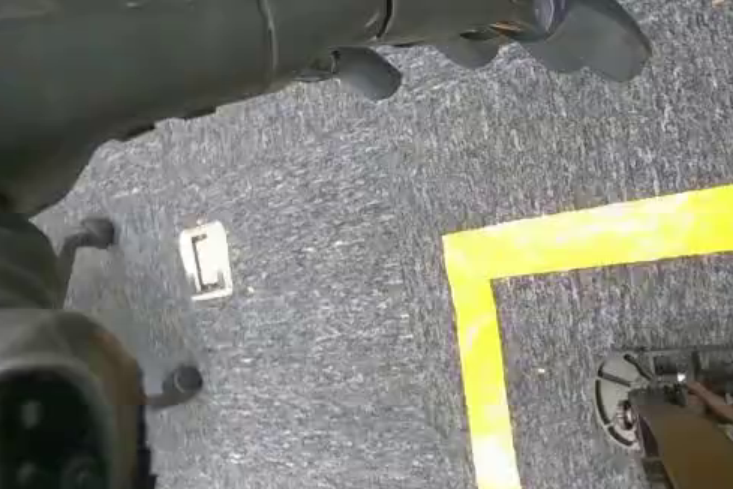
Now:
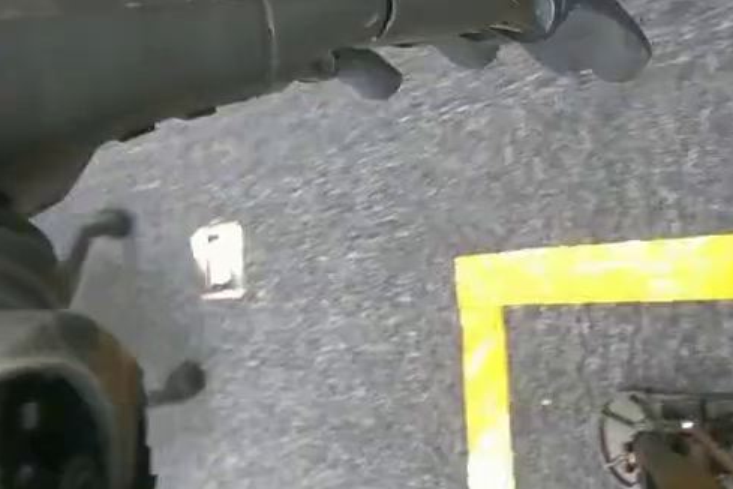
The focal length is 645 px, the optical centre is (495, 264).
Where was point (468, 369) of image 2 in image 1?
[463, 345]
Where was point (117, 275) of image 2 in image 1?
[105, 284]
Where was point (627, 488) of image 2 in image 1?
[626, 446]
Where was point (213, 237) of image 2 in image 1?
[199, 238]
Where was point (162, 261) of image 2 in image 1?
[149, 267]
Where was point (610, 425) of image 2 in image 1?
[606, 386]
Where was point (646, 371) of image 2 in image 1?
[637, 330]
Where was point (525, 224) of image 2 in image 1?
[507, 196]
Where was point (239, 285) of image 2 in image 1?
[227, 284]
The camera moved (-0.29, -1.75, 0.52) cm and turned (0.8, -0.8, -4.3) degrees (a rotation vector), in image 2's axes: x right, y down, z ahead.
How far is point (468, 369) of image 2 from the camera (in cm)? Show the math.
Same point in image 1: (463, 345)
Lens distortion: small
Without the rotation = (463, 345) rotated by (-0.8, 0.8, 4.3) degrees = (466, 352)
Parallax in y = 352 - 369 = -17 px
Pixels from centre = 352 - 264 = 88 px
Depth = (focal length · move down - pixels from centre · move ahead) / parallax = (645 · (-1.75) - 88 · 0.52) / (-17) = (-1128.75 - 45.76) / (-17) = -1174.51 / (-17) = 69.1 cm
